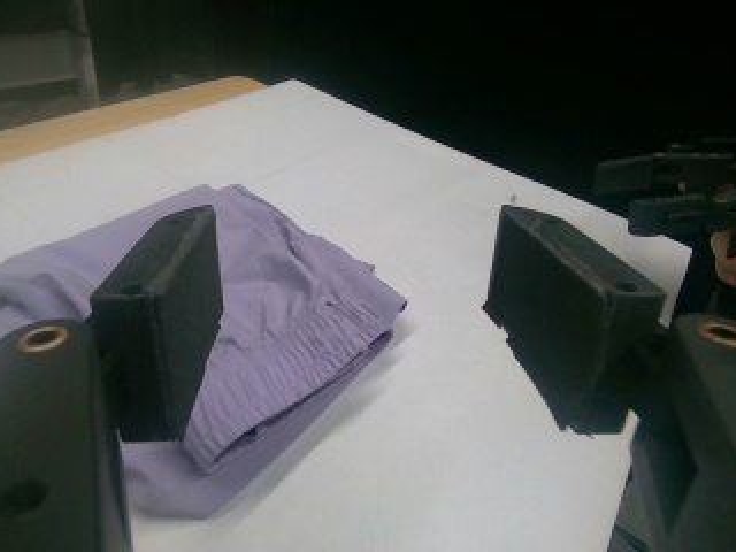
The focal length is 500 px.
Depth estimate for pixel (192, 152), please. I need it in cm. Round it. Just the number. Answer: 46
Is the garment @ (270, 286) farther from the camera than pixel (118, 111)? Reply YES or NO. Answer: NO
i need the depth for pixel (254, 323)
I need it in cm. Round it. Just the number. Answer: 27
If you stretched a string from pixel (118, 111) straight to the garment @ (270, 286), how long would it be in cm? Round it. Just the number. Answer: 37
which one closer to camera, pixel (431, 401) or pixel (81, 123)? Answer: pixel (431, 401)
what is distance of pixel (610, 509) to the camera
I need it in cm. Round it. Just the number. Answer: 26
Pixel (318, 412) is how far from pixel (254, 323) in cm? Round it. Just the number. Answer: 6
